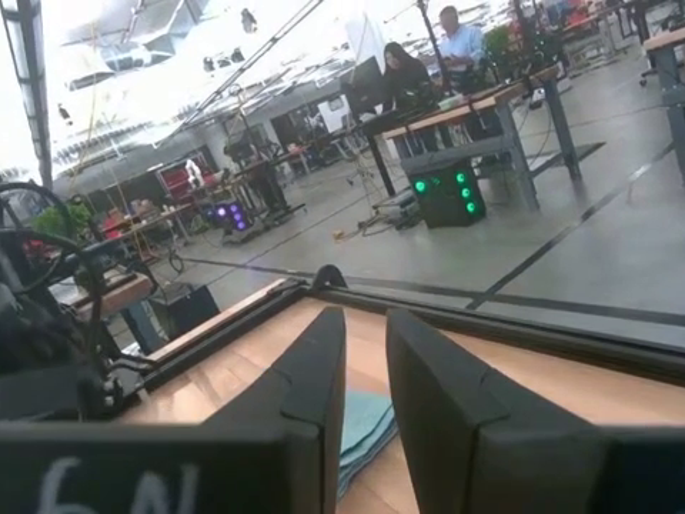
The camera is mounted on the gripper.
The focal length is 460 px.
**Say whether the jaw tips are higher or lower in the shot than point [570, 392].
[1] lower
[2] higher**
[2]

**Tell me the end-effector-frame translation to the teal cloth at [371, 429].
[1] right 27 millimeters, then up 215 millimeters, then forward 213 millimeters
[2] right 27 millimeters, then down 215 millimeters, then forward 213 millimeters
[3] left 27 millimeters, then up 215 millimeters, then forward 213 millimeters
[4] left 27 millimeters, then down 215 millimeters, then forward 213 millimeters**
[2]

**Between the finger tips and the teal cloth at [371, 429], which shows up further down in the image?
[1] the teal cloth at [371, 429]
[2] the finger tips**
[1]

